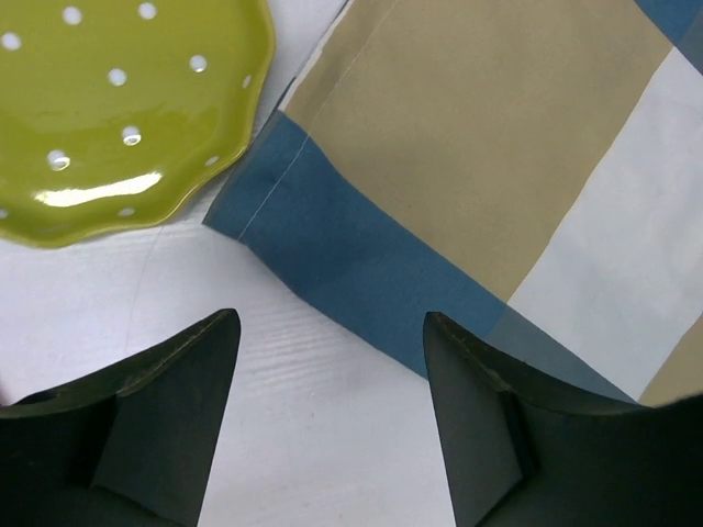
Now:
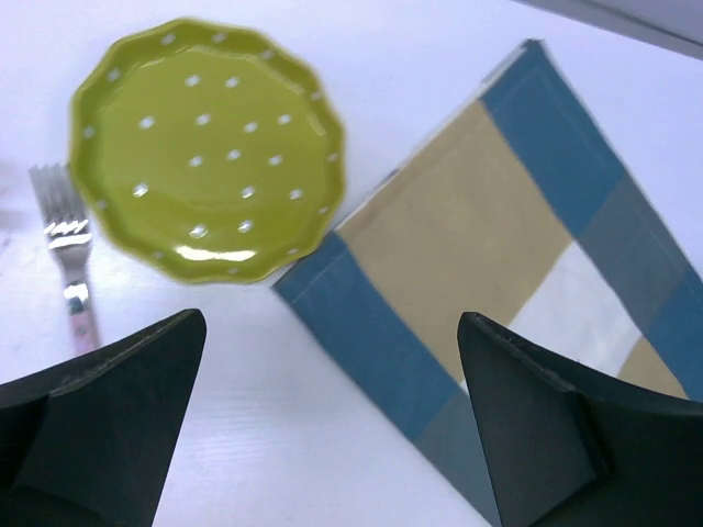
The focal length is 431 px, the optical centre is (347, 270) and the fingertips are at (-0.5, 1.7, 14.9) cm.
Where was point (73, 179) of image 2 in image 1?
out of view
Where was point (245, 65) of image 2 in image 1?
out of view
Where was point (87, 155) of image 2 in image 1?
out of view
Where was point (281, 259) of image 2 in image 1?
[198, 176]
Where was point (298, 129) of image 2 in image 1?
out of view
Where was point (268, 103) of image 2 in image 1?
out of view
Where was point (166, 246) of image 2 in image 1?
[18, 197]
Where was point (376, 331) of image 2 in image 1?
[373, 252]
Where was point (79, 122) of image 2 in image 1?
out of view
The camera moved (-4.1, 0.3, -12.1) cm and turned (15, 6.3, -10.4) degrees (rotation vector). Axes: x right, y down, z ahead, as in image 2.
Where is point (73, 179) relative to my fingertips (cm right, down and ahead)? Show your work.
Match in image 1: out of view, so can't triangulate
Estimated depth: about 28.1 cm
Right of the camera: about -18.1 cm
Down from the camera: about -6.0 cm
From the fingertips = (right, down, depth) - fingertips = (-18.1, -6.0, 28.1) - (-0.5, 1.7, 14.9) = (-17.6, -7.7, 13.2) cm
Between the fingers? no
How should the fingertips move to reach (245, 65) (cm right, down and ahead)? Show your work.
Match in image 1: out of view, so can't triangulate
Estimated depth: about 32.8 cm
Right of the camera: about -7.8 cm
Down from the camera: about -15.8 cm
From the fingertips = (right, down, depth) - fingertips = (-7.8, -15.8, 32.8) - (-0.5, 1.7, 14.9) = (-7.3, -17.5, 17.9) cm
Between the fingers? no
